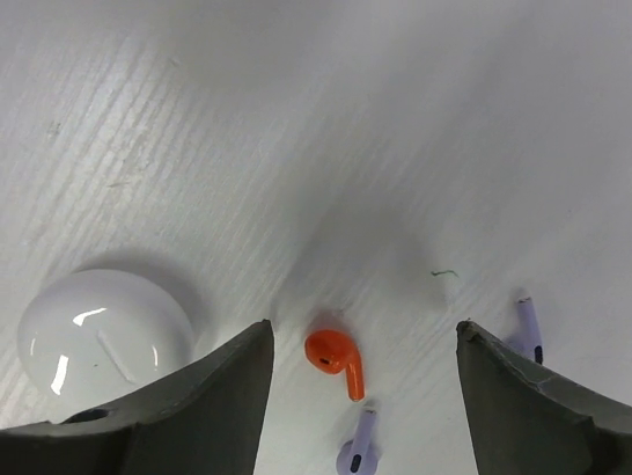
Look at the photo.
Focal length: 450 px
**Question:** Suppose the lilac earbud at pixel column 357, row 458 gets towed away from the white disc. Which side of the lilac earbud at pixel column 357, row 458 is at the front, right or left?
**Answer:** right

**Question:** If the photo were rotated 180 degrees, which side of the white disc would the red earbud at pixel column 333, row 357 be on, left or right?
**Answer:** left

**Question:** Suppose the picture is drawn on a screen starting at its bottom row. Which shows up first, the white disc or the lilac earbud at pixel column 357, row 458?
**Answer:** the lilac earbud

**Question:** If the photo is rotated 90 degrees clockwise, which ends up farther right: the white disc or the lilac earbud at pixel column 357, row 458?
**Answer:** the white disc

